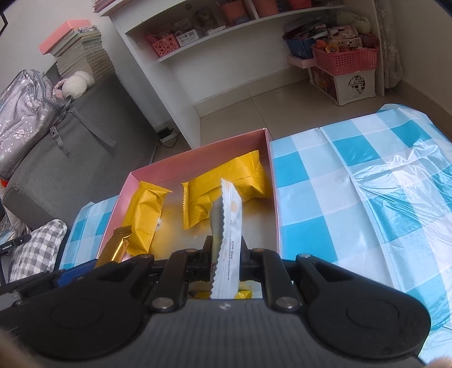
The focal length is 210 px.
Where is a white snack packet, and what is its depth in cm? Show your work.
Location: (229, 241)
Edges: (212, 239), (241, 239)
Size in pixels = 241 − 212 = 29 px
Real size ≈ 1.4 cm
Depth = focal length × real size ÷ size in pixels = 210 × 1.4 ÷ 29 = 10.1 cm
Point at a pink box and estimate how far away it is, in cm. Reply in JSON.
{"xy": [198, 154], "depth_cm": 30.8}
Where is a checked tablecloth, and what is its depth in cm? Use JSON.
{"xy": [353, 181], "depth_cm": 21.5}
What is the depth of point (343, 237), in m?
0.18
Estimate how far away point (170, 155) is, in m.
1.03
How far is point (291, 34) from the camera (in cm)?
78.5
